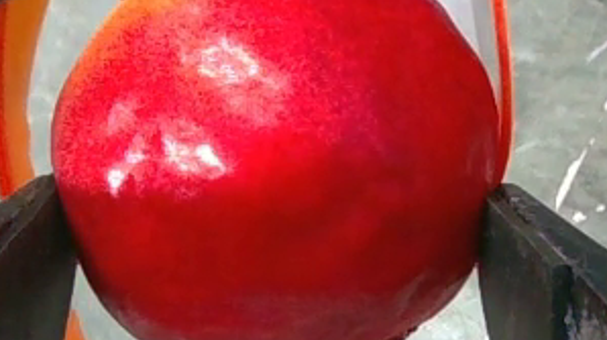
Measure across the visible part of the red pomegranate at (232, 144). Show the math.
Physical span ≈ 6.7 cm
Endpoints: (53, 126), (494, 171)
Apparent span = √((494 − 53)² + (171 − 126)²) = 443 px
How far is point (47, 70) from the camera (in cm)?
45.4
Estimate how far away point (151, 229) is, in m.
0.122
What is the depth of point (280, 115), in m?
0.120
